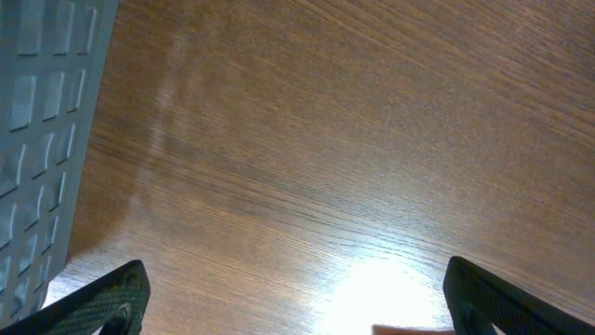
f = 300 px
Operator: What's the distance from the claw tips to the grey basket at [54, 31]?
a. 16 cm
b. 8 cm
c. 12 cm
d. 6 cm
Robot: a
